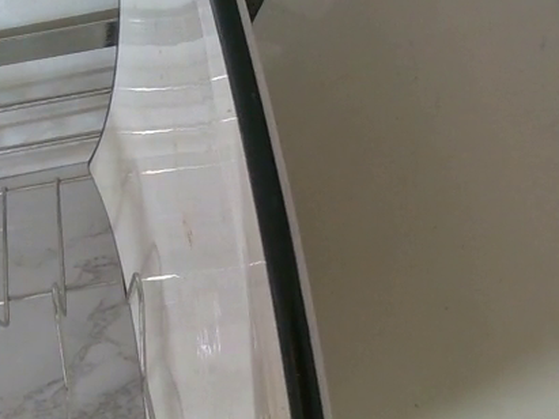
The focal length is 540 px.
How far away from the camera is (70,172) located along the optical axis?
1.028 ft

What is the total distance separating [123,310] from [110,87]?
4.64 inches

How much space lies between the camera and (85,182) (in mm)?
318

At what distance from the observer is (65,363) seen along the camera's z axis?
28.2 cm

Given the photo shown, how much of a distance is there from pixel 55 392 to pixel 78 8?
0.622 feet

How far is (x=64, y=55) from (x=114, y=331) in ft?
0.466

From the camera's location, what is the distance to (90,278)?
11.74 inches

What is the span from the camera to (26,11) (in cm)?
21.5

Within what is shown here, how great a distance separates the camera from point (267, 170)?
0.073 meters

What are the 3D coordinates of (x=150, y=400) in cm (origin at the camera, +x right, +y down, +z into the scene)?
(-6.8, 10.0, 27.3)

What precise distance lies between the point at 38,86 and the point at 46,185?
0.258 feet

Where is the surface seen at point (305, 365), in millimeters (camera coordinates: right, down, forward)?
(3, 20, 66)

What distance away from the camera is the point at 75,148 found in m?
0.301

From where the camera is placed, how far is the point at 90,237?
30.6 cm

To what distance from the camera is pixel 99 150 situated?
0.284 meters

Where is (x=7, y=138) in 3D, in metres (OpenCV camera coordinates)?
(-0.141, -0.036, 0.282)

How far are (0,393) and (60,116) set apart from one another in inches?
5.90

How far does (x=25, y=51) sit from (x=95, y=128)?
0.212 ft
